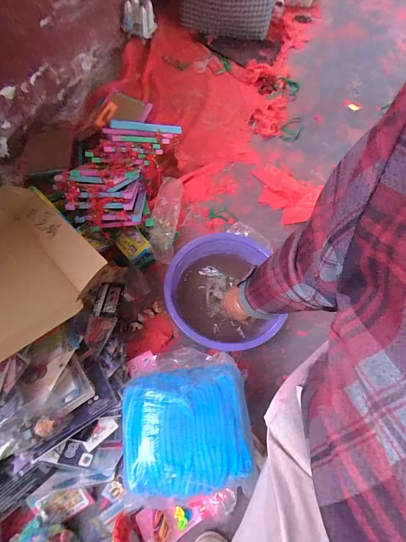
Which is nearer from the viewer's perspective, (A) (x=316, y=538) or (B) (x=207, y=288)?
(A) (x=316, y=538)

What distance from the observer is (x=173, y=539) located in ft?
1.771

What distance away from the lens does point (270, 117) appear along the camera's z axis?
111.0 cm

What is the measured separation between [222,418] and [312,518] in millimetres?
259

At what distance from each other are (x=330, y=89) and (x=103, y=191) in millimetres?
1136

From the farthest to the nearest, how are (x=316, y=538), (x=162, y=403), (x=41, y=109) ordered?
(x=41, y=109)
(x=162, y=403)
(x=316, y=538)

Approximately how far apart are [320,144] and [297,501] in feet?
3.730

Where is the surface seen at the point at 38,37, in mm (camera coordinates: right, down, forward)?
(-511, -724, 894)

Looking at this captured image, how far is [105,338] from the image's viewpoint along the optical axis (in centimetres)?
63.9

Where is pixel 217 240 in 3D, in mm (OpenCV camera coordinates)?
(39, -80, 751)

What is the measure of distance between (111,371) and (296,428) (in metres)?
0.399

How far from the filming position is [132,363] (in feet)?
2.113

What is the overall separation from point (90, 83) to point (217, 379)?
1259 millimetres

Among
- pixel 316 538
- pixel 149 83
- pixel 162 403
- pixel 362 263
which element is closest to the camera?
pixel 362 263

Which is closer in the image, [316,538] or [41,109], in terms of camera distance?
[316,538]

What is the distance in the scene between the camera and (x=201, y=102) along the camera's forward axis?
114.7cm

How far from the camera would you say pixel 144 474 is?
461 millimetres

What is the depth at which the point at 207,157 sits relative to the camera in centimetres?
102.1

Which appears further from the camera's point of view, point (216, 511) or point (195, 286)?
point (195, 286)

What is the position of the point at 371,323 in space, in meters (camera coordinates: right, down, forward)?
(0.101, 0.031, 0.173)

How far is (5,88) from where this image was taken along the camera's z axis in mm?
880

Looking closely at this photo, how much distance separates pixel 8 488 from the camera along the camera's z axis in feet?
1.517

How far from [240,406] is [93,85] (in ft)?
4.361
